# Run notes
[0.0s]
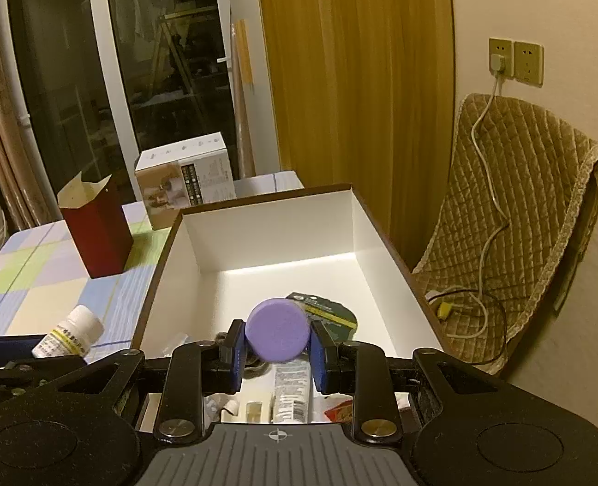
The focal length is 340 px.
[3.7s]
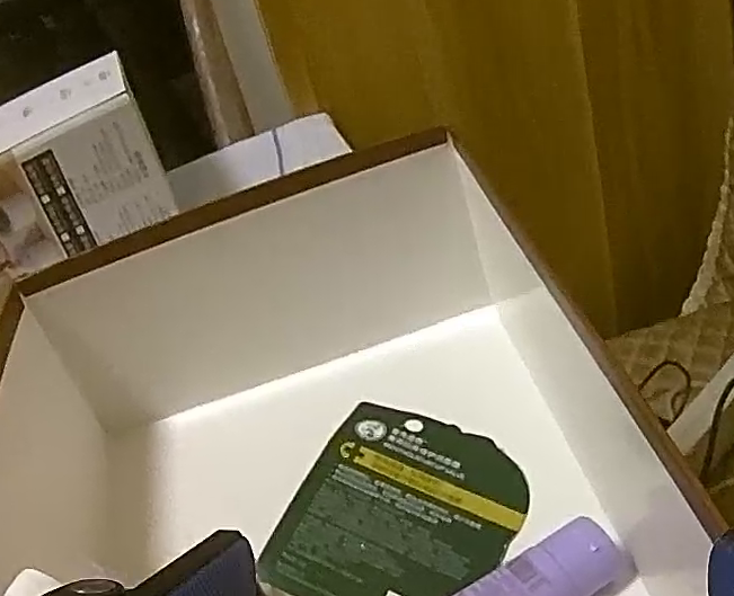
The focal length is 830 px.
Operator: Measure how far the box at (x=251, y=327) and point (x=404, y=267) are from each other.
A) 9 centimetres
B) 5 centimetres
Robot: A) 9 centimetres
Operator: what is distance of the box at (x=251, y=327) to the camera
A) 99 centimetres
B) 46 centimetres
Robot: B) 46 centimetres
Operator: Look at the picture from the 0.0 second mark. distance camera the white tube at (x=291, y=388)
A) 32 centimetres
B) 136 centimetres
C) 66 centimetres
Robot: A) 32 centimetres
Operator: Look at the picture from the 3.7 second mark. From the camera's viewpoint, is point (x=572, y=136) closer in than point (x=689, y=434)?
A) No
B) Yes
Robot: A) No
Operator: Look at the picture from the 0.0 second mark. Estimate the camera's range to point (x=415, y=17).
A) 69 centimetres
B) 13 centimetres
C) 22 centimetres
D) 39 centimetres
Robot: A) 69 centimetres
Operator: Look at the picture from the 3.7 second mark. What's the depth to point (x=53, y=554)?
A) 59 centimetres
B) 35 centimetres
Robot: B) 35 centimetres
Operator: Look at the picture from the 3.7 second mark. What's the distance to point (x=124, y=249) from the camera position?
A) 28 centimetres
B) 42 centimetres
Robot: B) 42 centimetres
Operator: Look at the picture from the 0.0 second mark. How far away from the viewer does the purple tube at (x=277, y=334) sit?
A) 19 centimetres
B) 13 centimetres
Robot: B) 13 centimetres
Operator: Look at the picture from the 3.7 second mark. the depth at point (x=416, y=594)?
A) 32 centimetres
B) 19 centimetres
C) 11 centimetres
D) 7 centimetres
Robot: A) 32 centimetres
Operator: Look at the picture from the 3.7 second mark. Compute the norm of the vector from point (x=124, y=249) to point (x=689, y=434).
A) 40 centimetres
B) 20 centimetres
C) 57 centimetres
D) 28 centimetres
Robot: C) 57 centimetres
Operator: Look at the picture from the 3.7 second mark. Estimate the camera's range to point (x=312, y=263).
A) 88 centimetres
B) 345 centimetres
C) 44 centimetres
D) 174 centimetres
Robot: C) 44 centimetres
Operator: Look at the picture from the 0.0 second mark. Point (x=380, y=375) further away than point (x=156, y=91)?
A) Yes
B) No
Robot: B) No
